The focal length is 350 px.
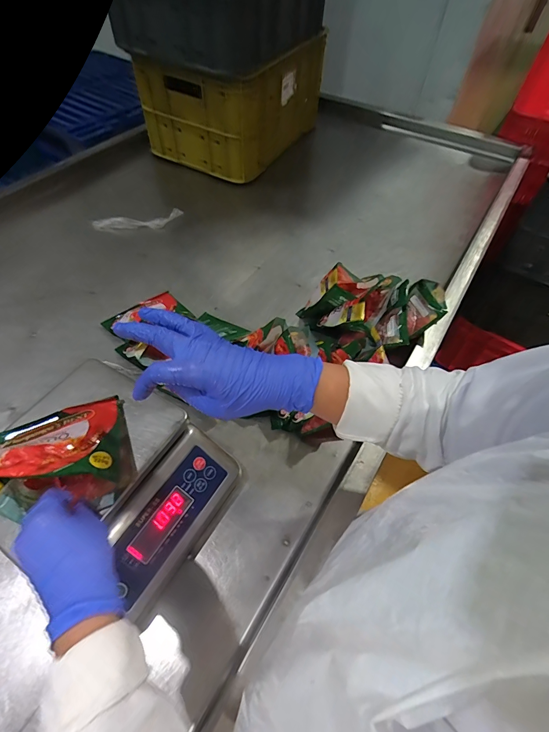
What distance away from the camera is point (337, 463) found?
50.7cm

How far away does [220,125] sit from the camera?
90.2 centimetres

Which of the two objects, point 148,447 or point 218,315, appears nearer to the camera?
point 148,447

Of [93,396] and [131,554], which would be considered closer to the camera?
[131,554]

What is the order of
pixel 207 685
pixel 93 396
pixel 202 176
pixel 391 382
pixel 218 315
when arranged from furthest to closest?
pixel 202 176, pixel 218 315, pixel 93 396, pixel 207 685, pixel 391 382

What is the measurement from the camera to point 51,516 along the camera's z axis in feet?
1.01

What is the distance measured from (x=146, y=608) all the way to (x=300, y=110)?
1295 millimetres

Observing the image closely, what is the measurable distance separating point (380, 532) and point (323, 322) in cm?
48.7

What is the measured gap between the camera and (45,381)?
0.62 metres

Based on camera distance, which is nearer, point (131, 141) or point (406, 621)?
point (406, 621)

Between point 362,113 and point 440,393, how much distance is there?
1.31m

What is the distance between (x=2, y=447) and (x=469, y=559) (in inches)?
17.93

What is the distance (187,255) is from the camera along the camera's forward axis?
81.6 centimetres

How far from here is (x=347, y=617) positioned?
156 millimetres

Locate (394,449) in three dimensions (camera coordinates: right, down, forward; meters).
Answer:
(0.116, 0.081, 0.342)

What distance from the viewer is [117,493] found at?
0.39 m

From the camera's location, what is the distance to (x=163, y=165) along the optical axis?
1.10 meters

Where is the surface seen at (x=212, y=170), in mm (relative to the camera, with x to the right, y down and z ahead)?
(-180, -568, 1020)

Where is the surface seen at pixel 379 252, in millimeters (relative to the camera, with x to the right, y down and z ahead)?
(252, -272, 844)

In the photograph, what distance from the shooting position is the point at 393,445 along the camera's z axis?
0.34m

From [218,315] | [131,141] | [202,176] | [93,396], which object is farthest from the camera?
[131,141]

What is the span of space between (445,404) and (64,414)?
435mm

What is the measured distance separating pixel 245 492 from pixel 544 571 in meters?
0.41
